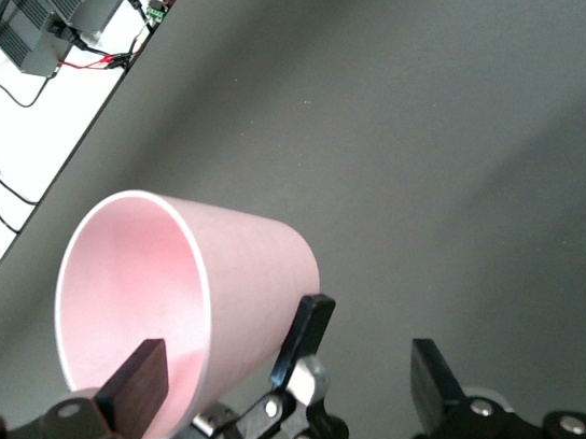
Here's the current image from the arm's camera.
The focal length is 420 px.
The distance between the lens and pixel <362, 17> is 49.7 cm.
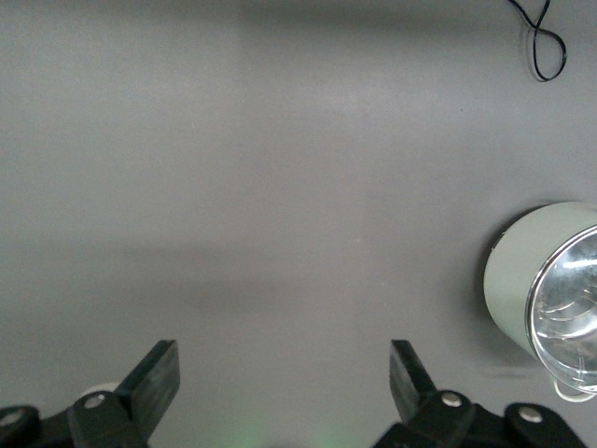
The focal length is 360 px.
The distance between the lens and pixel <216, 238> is 57.5 cm.
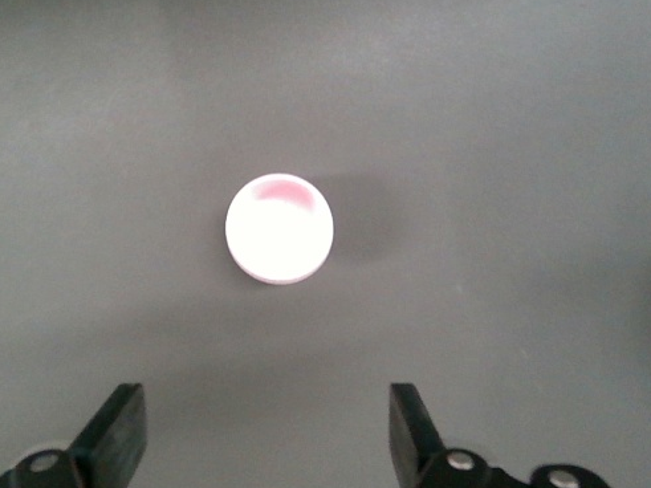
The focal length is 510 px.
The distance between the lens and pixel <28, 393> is 45.8 cm.
